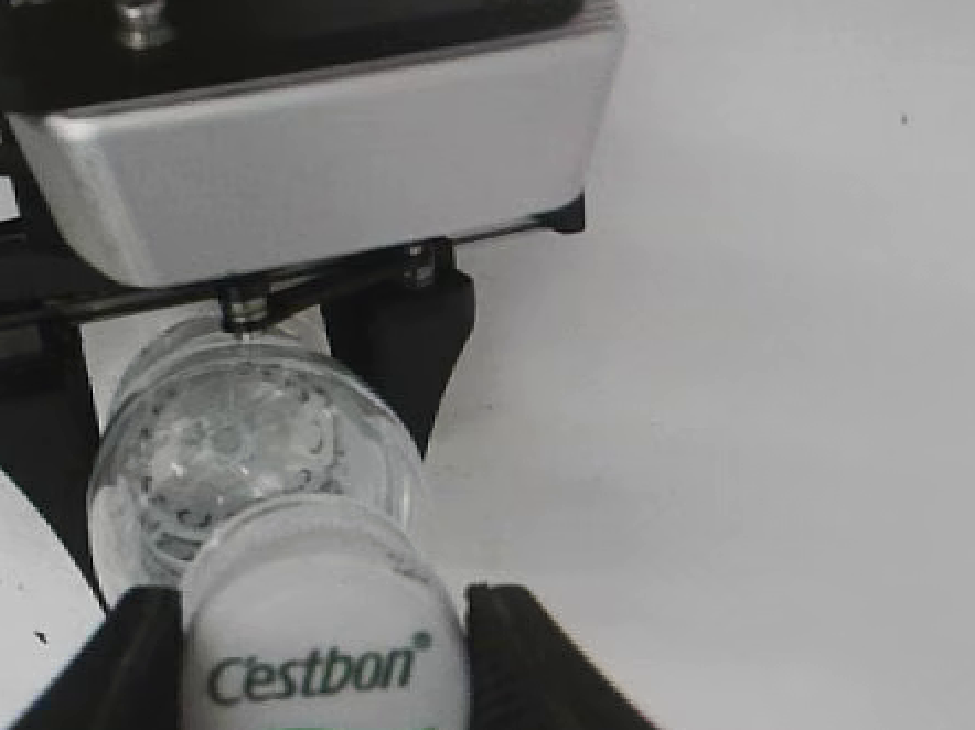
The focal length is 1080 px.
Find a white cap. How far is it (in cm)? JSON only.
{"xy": [323, 693], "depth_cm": 10.8}
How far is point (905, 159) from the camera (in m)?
0.30
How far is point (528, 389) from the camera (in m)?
0.30
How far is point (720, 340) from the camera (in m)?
0.30
